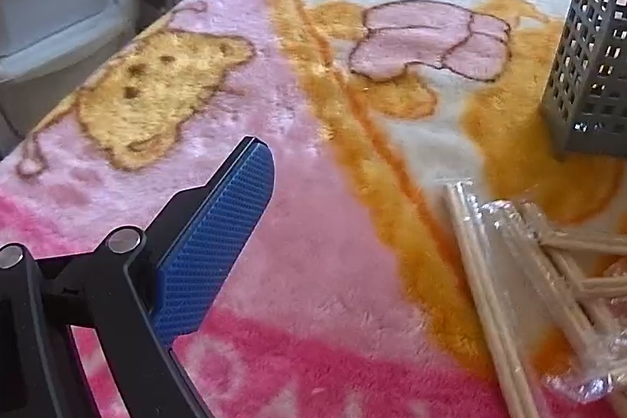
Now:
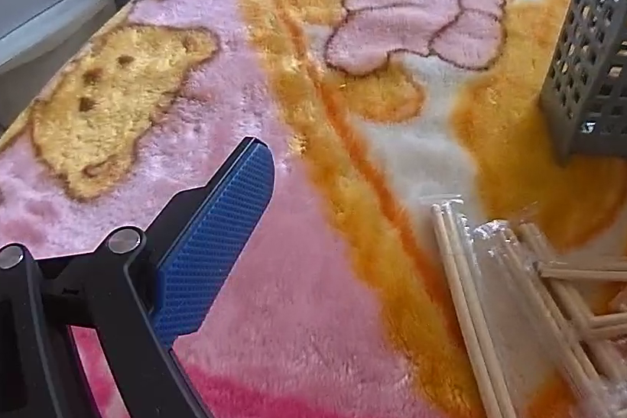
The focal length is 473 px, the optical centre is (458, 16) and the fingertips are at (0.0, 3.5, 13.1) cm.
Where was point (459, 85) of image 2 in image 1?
[469, 93]
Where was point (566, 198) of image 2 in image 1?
[564, 185]
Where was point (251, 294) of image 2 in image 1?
[282, 251]
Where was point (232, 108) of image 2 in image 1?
[267, 101]
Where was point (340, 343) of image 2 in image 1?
[362, 294]
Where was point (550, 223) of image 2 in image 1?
[550, 204]
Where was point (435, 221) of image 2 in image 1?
[448, 199]
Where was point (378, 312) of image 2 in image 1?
[397, 270]
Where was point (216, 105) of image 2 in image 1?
[253, 98]
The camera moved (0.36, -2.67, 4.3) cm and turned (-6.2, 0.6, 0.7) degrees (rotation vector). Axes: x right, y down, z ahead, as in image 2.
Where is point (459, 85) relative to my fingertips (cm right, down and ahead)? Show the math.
Same point in image 1: (469, 93)
Lens distortion: small
With the camera's turn undone = (469, 93) rotated by (6.2, -0.6, -0.7) degrees = (465, 41)
Disparity in y = 41 − 85 = -44 px
Pixels from centre = 41 − 16 = 25 px
Depth = (focal length × move down − pixels from centre × move ahead) ÷ disparity = (473 × (-2.67) − 25 × 4.3) ÷ (-44) = (-1262.91 − 107.5) ÷ (-44) = -1370.41 ÷ (-44) = 31.1 cm
Right of the camera = (x − centre x) × depth ÷ focal length = (459 − 458) × 31.1 ÷ 473 = 0.1 cm
Down from the camera = (y − centre y) × depth ÷ focal length = (85 − 16) × 31.1 ÷ 473 = 4.5 cm
Offset = (right, down, depth) − fingertips = (0.1, 4.5, 31.1) − (0.0, 3.5, 13.1) = (0.1, 1.0, 18.0) cm
Between the fingers? no
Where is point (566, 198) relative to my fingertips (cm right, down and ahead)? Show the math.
Same point in image 1: (564, 185)
Lens distortion: large, but it has little effect on this depth
With the camera's turn undone = (564, 185) rotated by (6.2, -0.6, -0.7) degrees = (557, 128)
Disparity in y = 128 − 198 = -70 px
Pixels from centre = 128 − 16 = 112 px
Depth = (focal length × move down − pixels from centre × move ahead) ÷ disparity = (473 × (-2.67) − 112 × 4.3) ÷ (-70) = (-1262.91 − 481.6) ÷ (-70) = -1744.51 ÷ (-70) = 24.9 cm
Right of the camera ≈ 6.1 cm
Down from the camera ≈ 10.3 cm
Offset = (right, down, depth) − fingertips = (6.1, 10.3, 24.9) − (0.0, 3.5, 13.1) = (6.1, 6.8, 11.8) cm
Between the fingers? no
